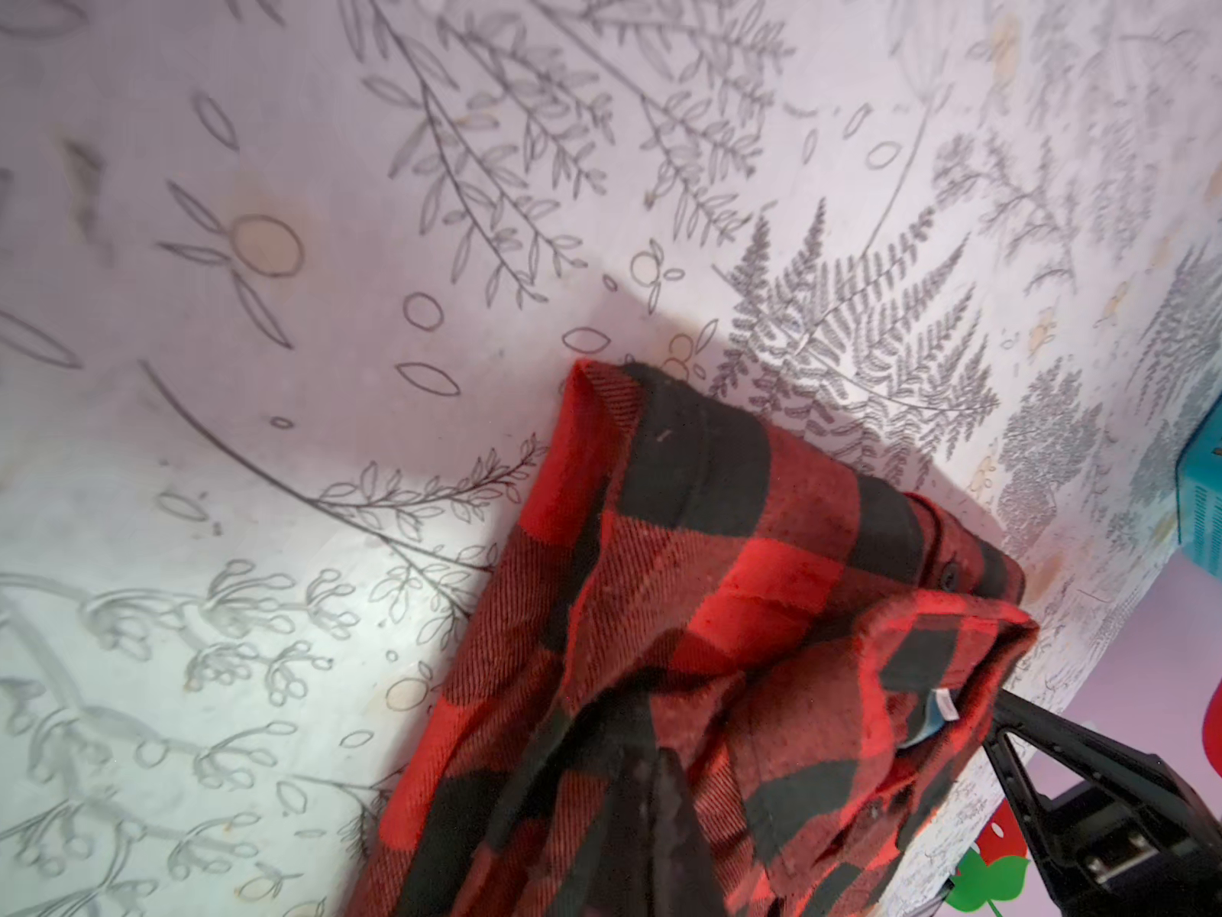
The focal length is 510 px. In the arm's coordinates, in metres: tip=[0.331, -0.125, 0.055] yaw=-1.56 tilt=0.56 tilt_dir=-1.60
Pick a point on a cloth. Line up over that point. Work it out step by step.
Cloth: at (732, 613)
Spot straight below the gripper: (597, 689)
Offset right in the image ≈ 0.038 m
Offset up in the image ≈ 0.001 m
Image right, in the arm's axes = (cos(yaw), sin(yaw)) = (cos(-1.56), sin(-1.56)) = (0.011, -1.000)
Image up, in the arm's axes = (-sin(yaw), cos(yaw)) = (1.000, 0.011)
Move = offset right × image right + offset up × image up = 0.038 × (0.011, -1.000) + 0.001 × (1.000, 0.011) = (0.001, -0.038) m
New position = tip + move = (0.331, -0.125) + (0.001, -0.038) = (0.332, -0.163) m
Length of the move = √(0.001² + (-0.038)²) = 0.038 m
Lined up already (within 0.02 m)? 0.038 ≥ 0.02, so no
